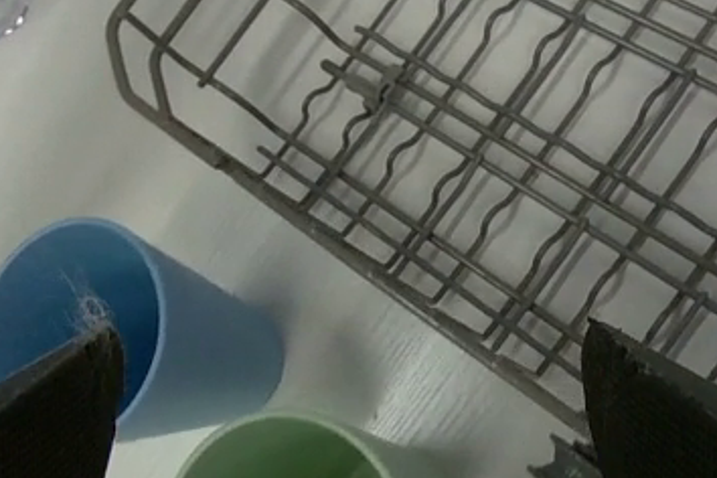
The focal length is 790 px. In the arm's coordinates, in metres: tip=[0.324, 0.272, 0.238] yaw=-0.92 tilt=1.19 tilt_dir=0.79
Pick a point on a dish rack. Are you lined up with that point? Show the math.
Dish rack: at (701, 122)
Going straight down, the gripper lands at: (517, 423)
Gap right in the image: about 0.093 m
Gap up in the image: about 0.128 m
Image right, in the arm's axes = (cos(yaw), sin(yaw)) = (cos(-0.92), sin(-0.92)) = (0.606, -0.796)
Image up, in the arm's axes = (-sin(yaw), cos(yaw)) = (0.796, 0.606)
Move = gap right * image right + gap up * image up = 0.093 * (0.606, -0.796) + 0.128 * (0.796, 0.606) = (0.158, 0.004) m
New position = tip + move = (0.324, 0.272) + (0.158, 0.004) = (0.482, 0.276) m
Length of the move = sqrt(0.158^2 + 0.004^2) = 0.158 m
Lined up (within 0.02 m)? 0.158 >= 0.02, so no
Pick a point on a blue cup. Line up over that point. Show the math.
Blue cup: at (203, 351)
Going straight down, the gripper lands at: (517, 423)
Gap right in the image: about -0.106 m
Gap up in the image: about 0.026 m
Image right, in the arm's axes = (cos(yaw), sin(yaw)) = (cos(-0.92), sin(-0.92)) = (0.606, -0.796)
Image up, in the arm's axes = (-sin(yaw), cos(yaw)) = (0.796, 0.606)
Move = gap right * image right + gap up * image up = -0.106 * (0.606, -0.796) + 0.026 * (0.796, 0.606) = (-0.044, 0.100) m
New position = tip + move = (0.324, 0.272) + (-0.044, 0.100) = (0.280, 0.372) m
Length of the move = sqrt((-0.044)^2 + 0.100^2) = 0.109 m
Lined up already (within 0.02 m)? 0.109 >= 0.02, so no
